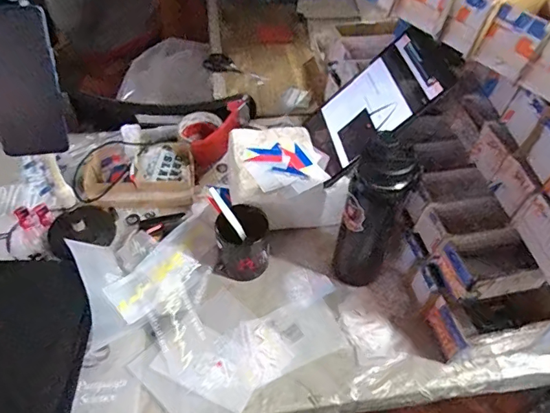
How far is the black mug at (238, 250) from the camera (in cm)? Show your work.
Edges: (241, 204), (241, 281)
Physical size ≈ 12.1 cm
Size in the image = 281 - 204 = 77 px
Focal length ≈ 470 px
Depth = focal length × physical size / size in the image = 470 × 12.1 / 77 = 73.9 cm
